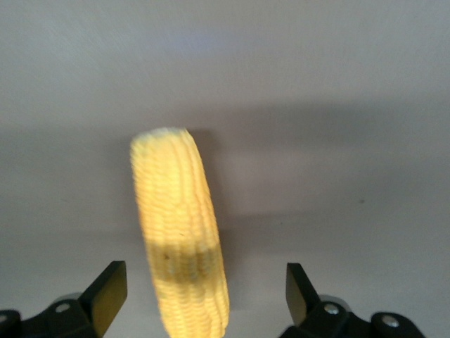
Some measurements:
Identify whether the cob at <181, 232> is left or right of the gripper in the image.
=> left
